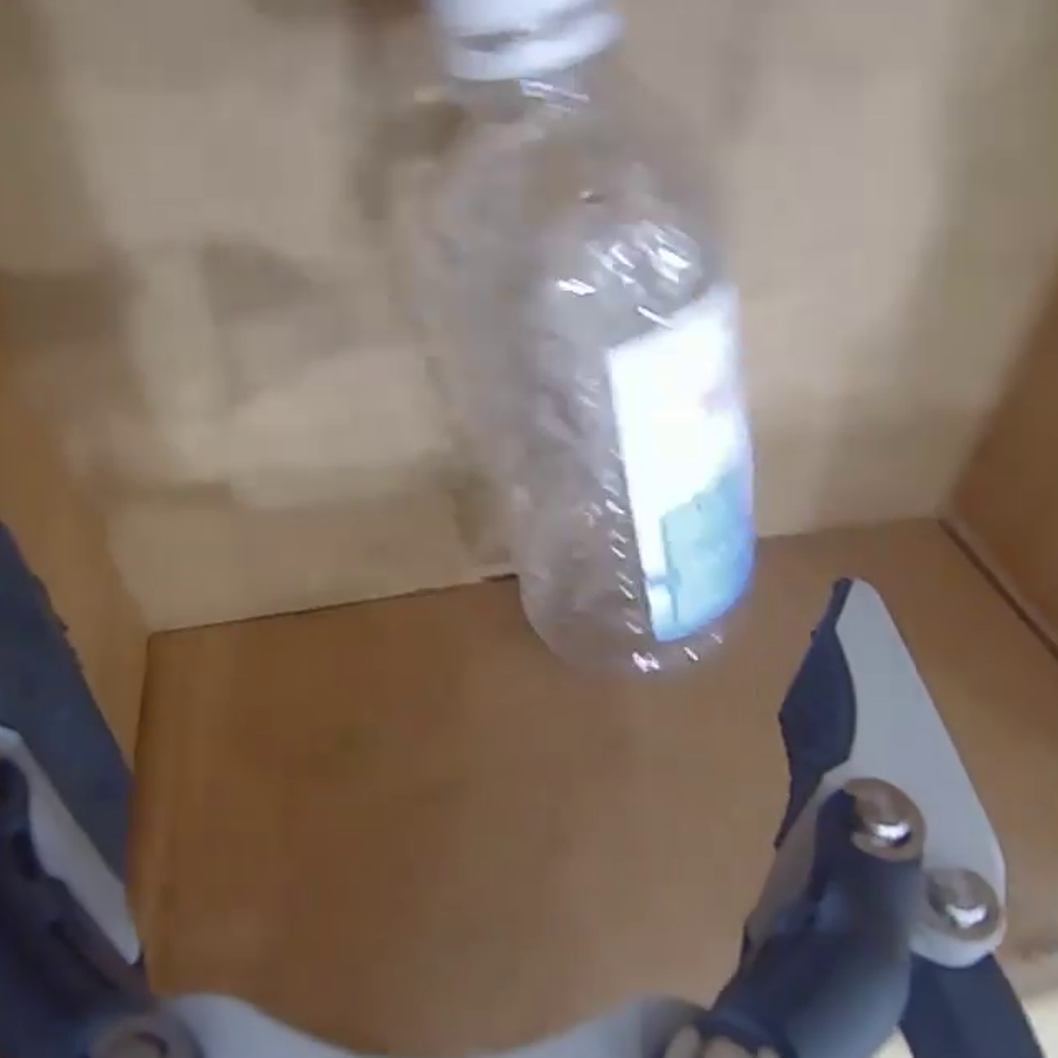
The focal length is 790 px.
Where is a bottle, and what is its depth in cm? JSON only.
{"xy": [580, 302], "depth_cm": 14.6}
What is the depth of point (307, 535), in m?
0.25
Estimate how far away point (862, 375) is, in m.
0.24
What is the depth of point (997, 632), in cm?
24.9
